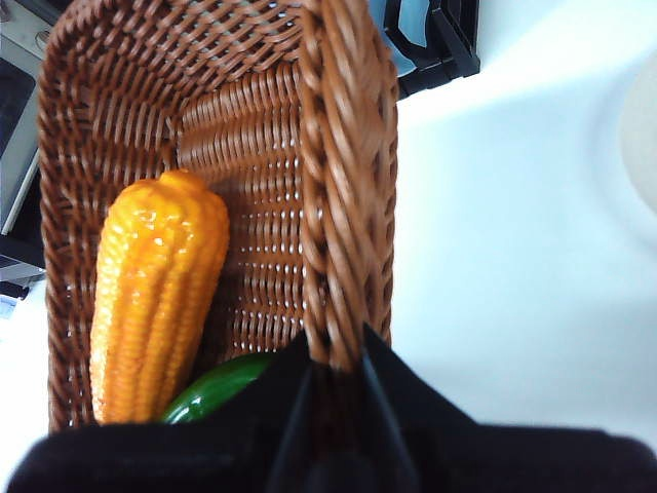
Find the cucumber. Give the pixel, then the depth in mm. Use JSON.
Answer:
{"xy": [217, 388], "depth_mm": 183}

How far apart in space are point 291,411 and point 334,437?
0.03 metres

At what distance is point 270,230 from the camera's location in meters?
0.21

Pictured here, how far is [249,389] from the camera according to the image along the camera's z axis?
0.300 feet

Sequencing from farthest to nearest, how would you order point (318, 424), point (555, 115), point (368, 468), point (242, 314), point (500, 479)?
point (555, 115)
point (242, 314)
point (318, 424)
point (368, 468)
point (500, 479)

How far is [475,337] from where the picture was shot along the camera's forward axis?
1.104ft

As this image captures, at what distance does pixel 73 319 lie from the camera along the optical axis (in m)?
0.23

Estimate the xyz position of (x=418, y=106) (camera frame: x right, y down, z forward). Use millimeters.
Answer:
(81, -139, 462)

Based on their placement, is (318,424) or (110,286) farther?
(110,286)

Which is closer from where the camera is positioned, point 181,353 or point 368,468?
point 368,468

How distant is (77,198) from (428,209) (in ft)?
0.90

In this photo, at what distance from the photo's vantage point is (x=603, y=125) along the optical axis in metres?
0.34

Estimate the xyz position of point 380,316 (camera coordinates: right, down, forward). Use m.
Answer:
(0.013, 0.021, 0.134)

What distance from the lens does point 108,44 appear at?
21.8cm

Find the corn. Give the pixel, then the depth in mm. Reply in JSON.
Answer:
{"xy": [155, 298], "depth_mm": 199}

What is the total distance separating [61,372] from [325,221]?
184 millimetres

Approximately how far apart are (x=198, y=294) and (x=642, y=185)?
10.45 inches

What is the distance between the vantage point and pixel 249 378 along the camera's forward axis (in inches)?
7.03

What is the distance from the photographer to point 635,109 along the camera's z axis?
0.30 m
